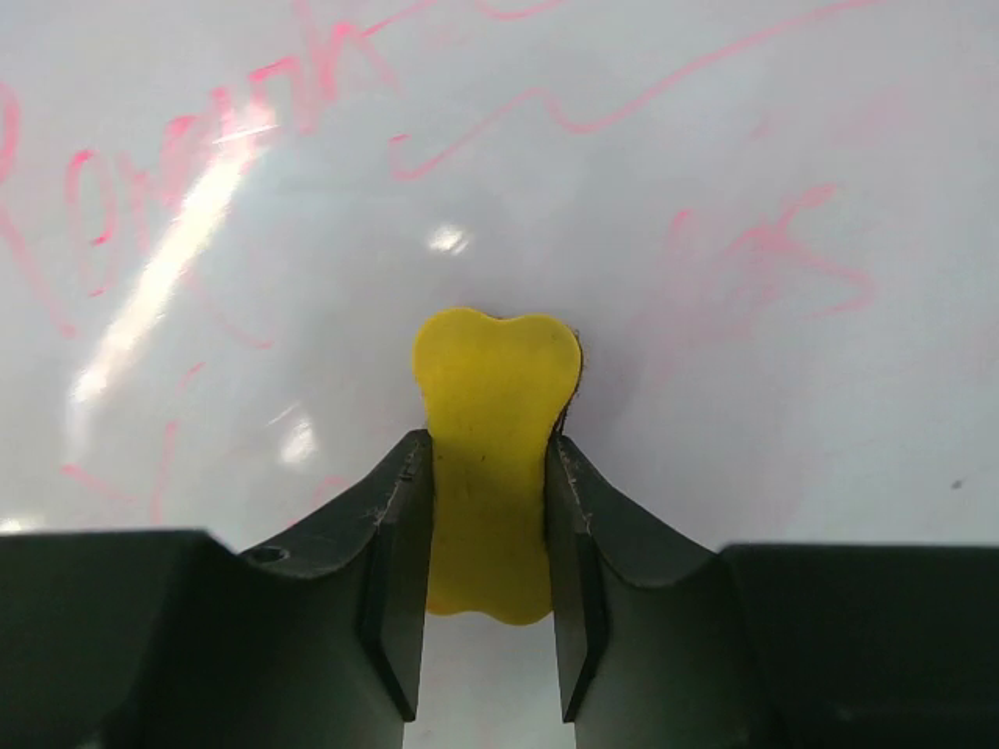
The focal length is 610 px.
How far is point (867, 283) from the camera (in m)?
0.155
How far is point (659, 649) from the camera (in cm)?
4.8
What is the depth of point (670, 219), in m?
0.154
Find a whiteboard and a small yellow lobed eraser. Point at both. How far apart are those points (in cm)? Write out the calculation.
Whiteboard: at (743, 191), depth: about 15.2 cm
Small yellow lobed eraser: at (497, 381), depth: about 13.0 cm
Offset across the image: about 7.7 cm
Depth offset = 15.2 - 13.0 = 2.2 cm
Straight-line distance = sqrt(offset across the image^2 + depth offset^2) = sqrt(7.7^2 + 2.2^2) = 8.0 cm
